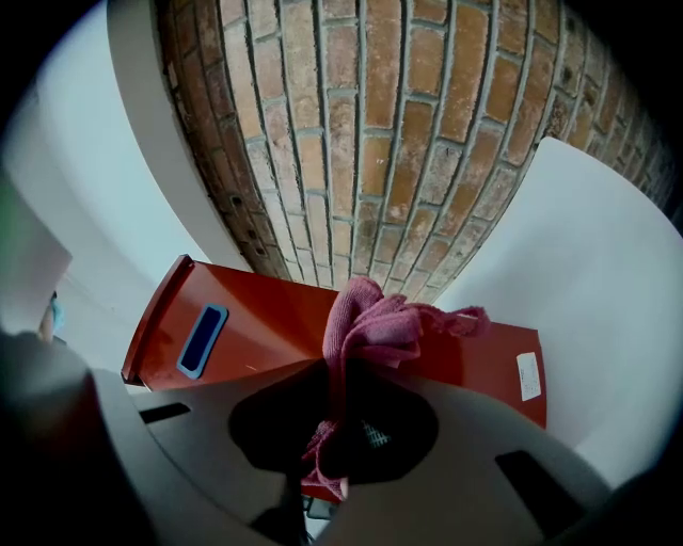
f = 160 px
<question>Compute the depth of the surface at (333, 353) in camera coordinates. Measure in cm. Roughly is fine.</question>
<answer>10</answer>
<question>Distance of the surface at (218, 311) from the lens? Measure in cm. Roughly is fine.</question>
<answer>15</answer>
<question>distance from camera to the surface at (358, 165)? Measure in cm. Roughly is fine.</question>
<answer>25</answer>
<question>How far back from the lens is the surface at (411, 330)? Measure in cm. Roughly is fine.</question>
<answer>10</answer>
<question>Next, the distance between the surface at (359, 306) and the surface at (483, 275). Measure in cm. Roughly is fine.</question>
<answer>37</answer>
